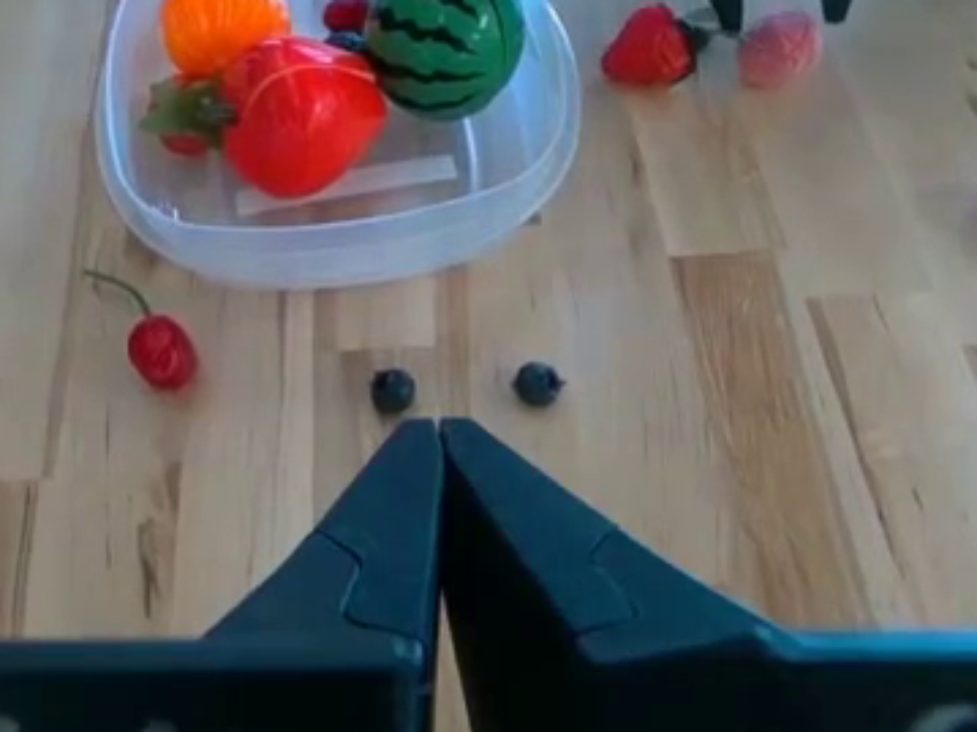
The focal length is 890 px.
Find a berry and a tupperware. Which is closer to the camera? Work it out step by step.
Berry: at (782, 50), depth: about 36.3 cm
Tupperware: at (289, 246), depth: about 32.2 cm
Comparison: 32.2 < 36.3
Answer: tupperware
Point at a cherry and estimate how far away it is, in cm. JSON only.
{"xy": [159, 346], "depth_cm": 30.5}
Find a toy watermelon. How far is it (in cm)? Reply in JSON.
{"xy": [444, 28], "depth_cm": 31.7}
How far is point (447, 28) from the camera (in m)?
0.317
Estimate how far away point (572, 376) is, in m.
0.305
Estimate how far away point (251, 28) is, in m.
0.337
